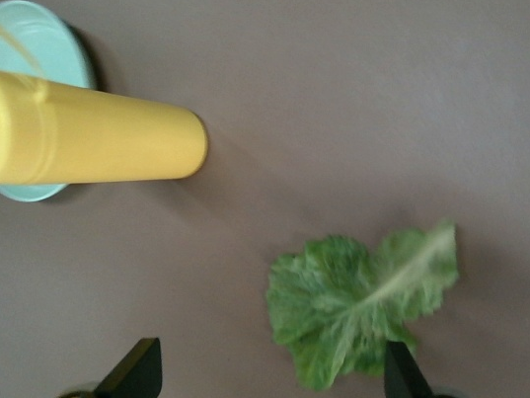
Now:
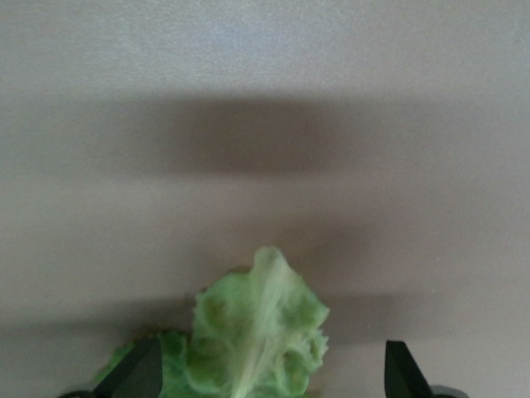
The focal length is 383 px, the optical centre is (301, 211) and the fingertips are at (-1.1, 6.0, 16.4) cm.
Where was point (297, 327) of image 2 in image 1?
[436, 274]
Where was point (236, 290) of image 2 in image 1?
[413, 238]
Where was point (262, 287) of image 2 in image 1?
[431, 238]
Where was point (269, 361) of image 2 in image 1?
[406, 285]
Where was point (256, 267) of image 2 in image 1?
[433, 228]
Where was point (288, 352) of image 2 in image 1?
[419, 288]
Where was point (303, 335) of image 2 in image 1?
[433, 285]
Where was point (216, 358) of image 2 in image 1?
[378, 269]
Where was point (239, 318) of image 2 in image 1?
[406, 252]
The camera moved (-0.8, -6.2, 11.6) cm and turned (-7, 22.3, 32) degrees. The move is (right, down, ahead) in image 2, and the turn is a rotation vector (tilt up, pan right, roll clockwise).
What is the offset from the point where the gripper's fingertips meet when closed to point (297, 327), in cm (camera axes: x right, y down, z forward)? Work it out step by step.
Match in image 1: (436, 274)
Lens distortion: small
Without the rotation = (436, 274) rotated by (7, -22.3, -32) degrees = (288, 190)
Shift in y = 190 − 327 = -137 px
Pixels from centre = 190 − 211 = -21 px
Depth = (focal length × move down − pixels from centre × move ahead) / shift = (383 × (-6.2) − (-21) × 11.6) / (-137) = (-2374.6 − (-243.6)) / (-137) = -2131 / (-137) = 15.6 cm
Right of the camera = (x − centre x) × depth / focal length = (297 − 301) × 15.6 / 383 = -0.2 cm
Down from the camera = (y − centre y) × depth / focal length = (327 − 211) × 15.6 / 383 = 4.7 cm
From the fingertips = (right, down, depth) − fingertips = (-0.2, 4.7, 15.6) − (-1.1, 6.0, 16.4) = (0.9, -1.3, -0.8) cm
Is that point where the fingertips would close? maybe
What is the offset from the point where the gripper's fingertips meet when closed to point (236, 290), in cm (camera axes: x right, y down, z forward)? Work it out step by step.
Match in image 1: (413, 238)
Lens distortion: small
Without the rotation = (413, 238) rotated by (7, -22.3, -32) degrees = (253, 172)
Shift in y = 172 − 290 = -118 px
Pixels from centre = 172 − 211 = -39 px
Depth = (focal length × move down − pixels from centre × move ahead) / shift = (383 × (-6.2) − (-39) × 11.6) / (-118) = (-2374.6 − (-452.4)) / (-118) = -1922.2 / (-118) = 16.3 cm
Right of the camera = (x − centre x) × depth / focal length = (236 − 301) × 16.3 / 383 = -2.8 cm
Down from the camera = (y − centre y) × depth / focal length = (290 − 211) × 16.3 / 383 = 3.4 cm
From the fingertips = (right, down, depth) − fingertips = (-2.8, 3.4, 16.3) − (-1.1, 6.0, 16.4) = (-1.7, -2.6, -0.1) cm
Is that point where the fingertips would close? no
